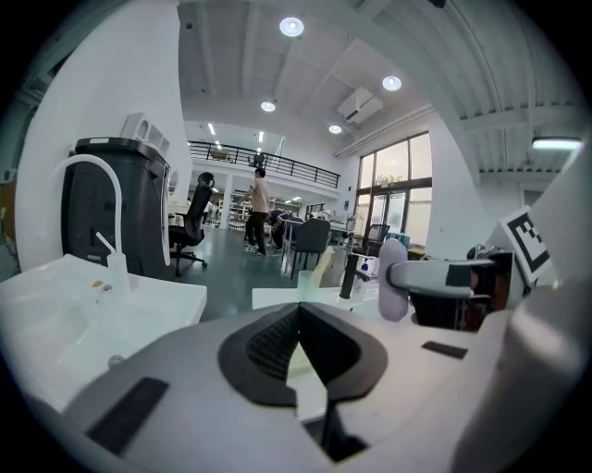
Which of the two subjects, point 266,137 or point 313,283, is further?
point 266,137

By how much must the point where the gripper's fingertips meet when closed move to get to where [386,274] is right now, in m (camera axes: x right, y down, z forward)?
(0.085, -0.012, 0.016)

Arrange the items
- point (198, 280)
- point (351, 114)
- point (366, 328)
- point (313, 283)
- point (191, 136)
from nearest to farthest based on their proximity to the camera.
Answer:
1. point (366, 328)
2. point (313, 283)
3. point (198, 280)
4. point (351, 114)
5. point (191, 136)

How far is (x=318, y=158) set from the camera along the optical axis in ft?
18.084

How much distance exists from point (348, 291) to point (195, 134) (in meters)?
6.742

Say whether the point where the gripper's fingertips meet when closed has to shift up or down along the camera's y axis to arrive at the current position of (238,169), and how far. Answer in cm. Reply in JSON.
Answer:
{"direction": "up", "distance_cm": 247.6}

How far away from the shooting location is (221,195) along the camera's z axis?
195.89 inches

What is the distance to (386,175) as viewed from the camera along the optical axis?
4.303 meters

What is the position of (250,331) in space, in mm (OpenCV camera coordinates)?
(-24, 51, 63)

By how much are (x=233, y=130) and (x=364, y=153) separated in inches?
211.23

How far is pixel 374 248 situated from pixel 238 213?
4582mm

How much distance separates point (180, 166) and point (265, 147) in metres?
3.563

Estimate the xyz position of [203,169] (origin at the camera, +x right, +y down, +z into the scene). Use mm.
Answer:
(-3395, -2418, 4340)

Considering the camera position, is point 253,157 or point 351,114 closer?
point 351,114

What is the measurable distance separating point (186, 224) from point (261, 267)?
1.100 m

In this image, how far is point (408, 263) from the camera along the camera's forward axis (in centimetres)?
10.6

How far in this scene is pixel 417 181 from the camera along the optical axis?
321.2 cm

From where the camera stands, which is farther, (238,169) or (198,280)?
(238,169)

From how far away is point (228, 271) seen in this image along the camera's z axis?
1.574 metres

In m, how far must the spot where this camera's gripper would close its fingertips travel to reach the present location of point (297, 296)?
0.372

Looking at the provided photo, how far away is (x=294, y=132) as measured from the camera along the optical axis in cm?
480.9

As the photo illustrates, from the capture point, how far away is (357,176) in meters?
5.429

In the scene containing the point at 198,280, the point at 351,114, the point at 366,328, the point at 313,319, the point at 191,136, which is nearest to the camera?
the point at 366,328

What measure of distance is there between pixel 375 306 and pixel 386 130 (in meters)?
5.502

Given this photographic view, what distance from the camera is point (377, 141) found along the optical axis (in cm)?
421.9

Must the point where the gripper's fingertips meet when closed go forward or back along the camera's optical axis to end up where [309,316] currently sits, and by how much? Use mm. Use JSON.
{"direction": "back", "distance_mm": 19}

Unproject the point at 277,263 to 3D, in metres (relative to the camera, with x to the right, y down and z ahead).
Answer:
(-0.300, 0.464, 2.178)
